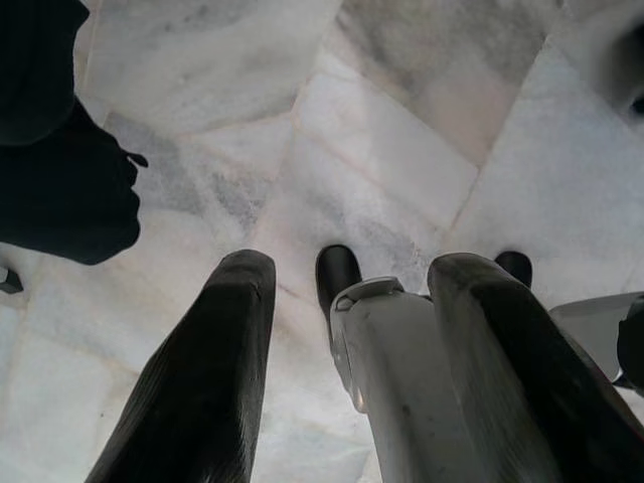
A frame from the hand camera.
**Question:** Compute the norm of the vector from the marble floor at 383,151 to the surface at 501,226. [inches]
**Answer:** Roughly 9 in

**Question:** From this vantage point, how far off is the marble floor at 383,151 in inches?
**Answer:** Roughly 25 in

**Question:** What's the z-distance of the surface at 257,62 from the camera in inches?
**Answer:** Roughly 24 in

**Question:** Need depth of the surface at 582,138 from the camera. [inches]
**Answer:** Roughly 26 in

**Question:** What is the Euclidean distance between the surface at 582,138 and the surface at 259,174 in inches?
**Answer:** Roughly 20 in

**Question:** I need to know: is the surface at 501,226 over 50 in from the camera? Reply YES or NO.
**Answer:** NO

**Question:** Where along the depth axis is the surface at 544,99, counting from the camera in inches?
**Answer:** Roughly 25 in

